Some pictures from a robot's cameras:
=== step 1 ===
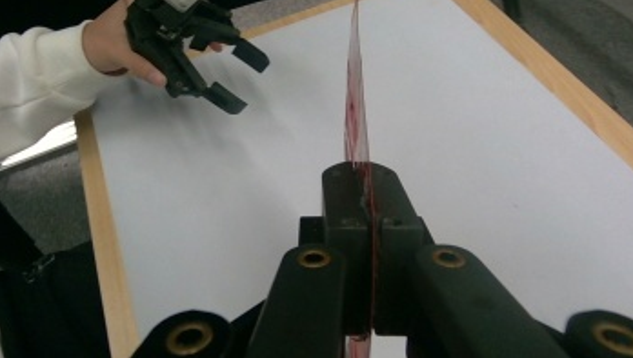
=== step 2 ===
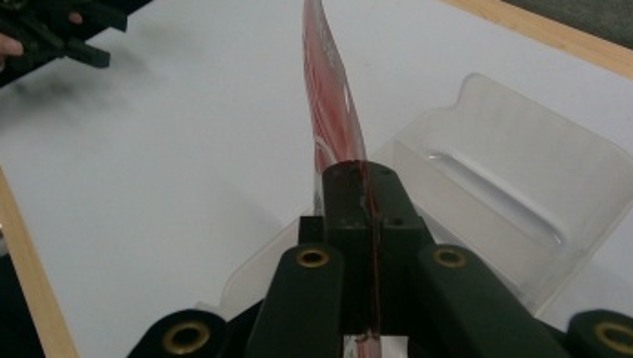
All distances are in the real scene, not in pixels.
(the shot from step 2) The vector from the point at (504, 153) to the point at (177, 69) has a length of 0.383 metres.
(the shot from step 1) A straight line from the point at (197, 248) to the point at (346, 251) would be 0.333 metres long.
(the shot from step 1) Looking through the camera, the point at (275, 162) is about 0.430 metres away.
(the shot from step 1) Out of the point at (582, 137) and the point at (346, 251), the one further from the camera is the point at (582, 137).
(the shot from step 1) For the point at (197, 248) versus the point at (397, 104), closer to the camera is the point at (197, 248).
